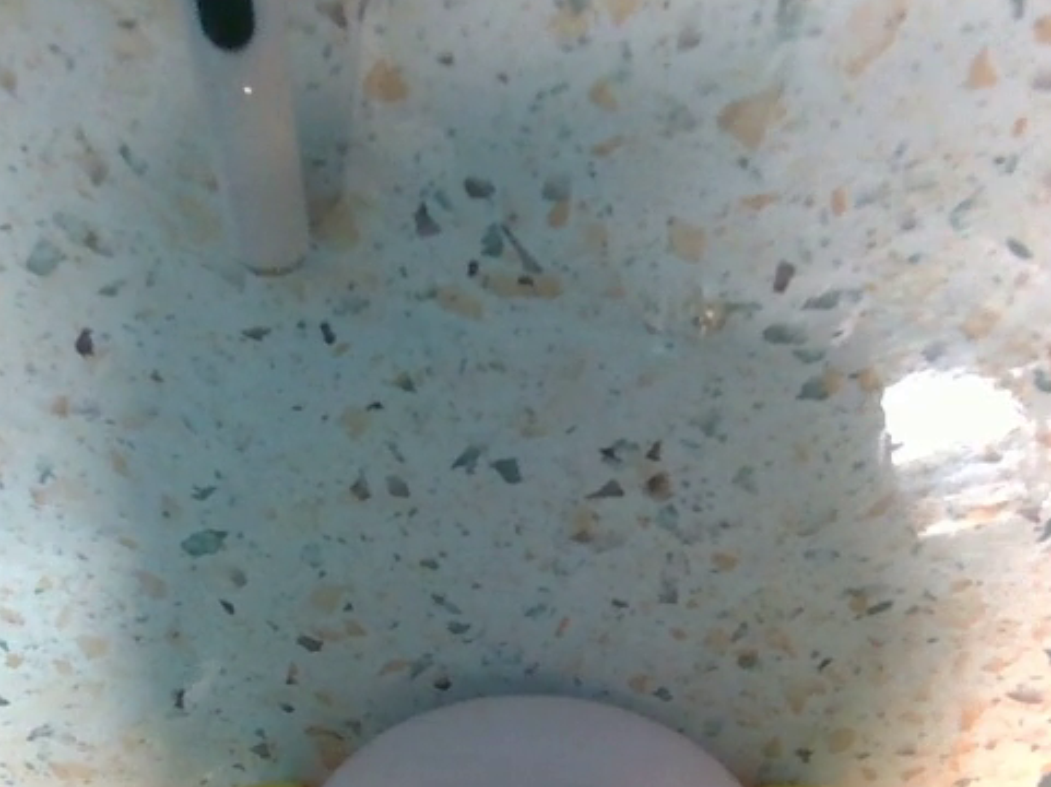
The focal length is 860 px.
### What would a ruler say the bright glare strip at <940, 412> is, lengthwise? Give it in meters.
Best guess, 0.010m.

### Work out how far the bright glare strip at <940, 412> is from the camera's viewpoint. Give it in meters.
0.070m.

